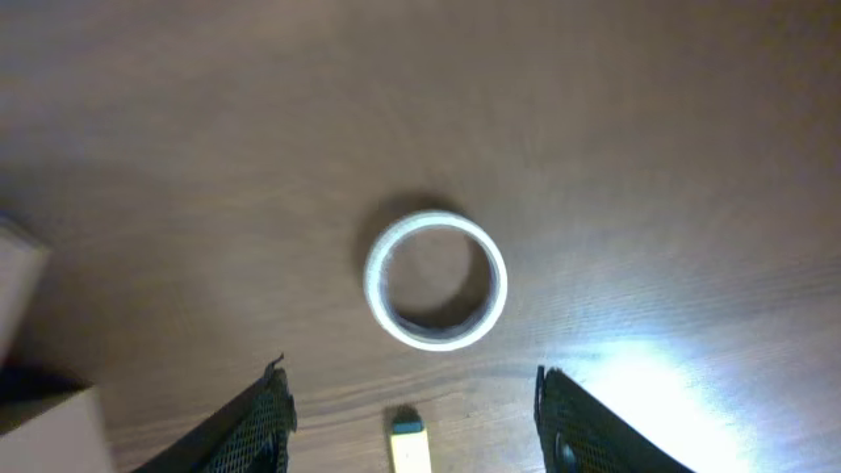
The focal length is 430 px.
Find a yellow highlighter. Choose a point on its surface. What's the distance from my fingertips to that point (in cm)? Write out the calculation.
Where the fingertips would meet: at (415, 391), depth ≈ 9.5 cm
Yellow highlighter: at (410, 442), depth ≈ 30.1 cm
Forward = object depth - fingertip depth = 30.1 - 9.5 = 20.6 cm
Right of the fingertips ≈ -0.4 cm
Down from the fingertips ≈ 11.2 cm
Total distance = √(forward² + right² + down²) = √(20.6² + (-0.4)² + 11.2²) = 23.5 cm
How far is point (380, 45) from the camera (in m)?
0.288
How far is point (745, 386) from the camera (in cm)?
30.8
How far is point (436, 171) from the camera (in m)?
0.296
